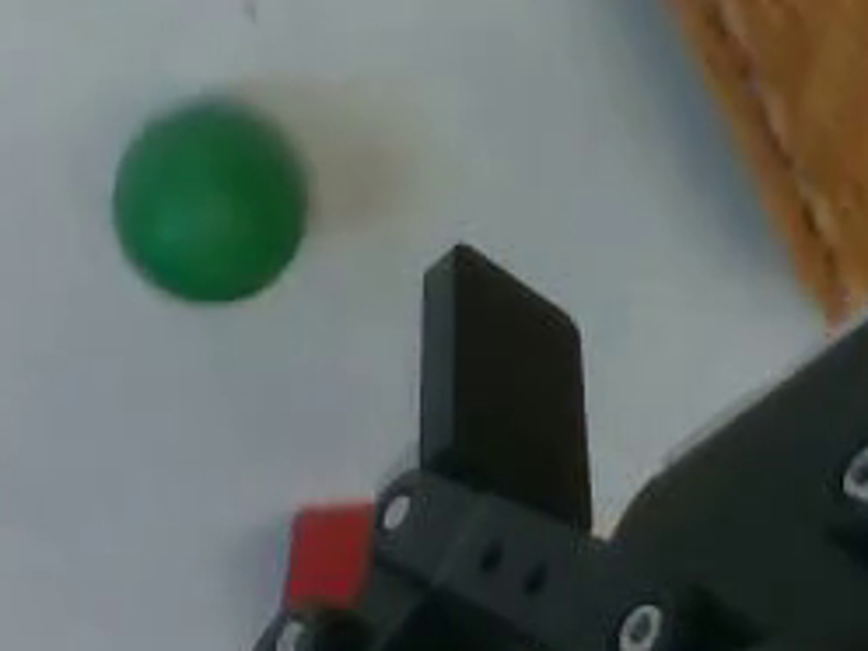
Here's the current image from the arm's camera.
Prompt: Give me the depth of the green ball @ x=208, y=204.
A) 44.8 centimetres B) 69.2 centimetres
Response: A

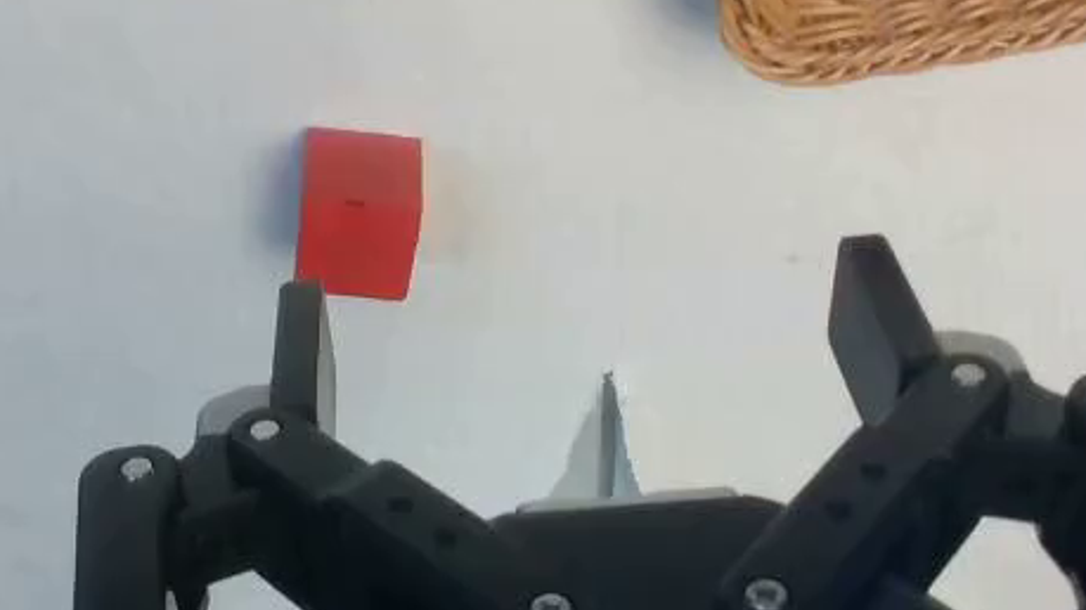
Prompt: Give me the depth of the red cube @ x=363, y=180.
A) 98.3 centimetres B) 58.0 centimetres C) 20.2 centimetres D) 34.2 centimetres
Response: B

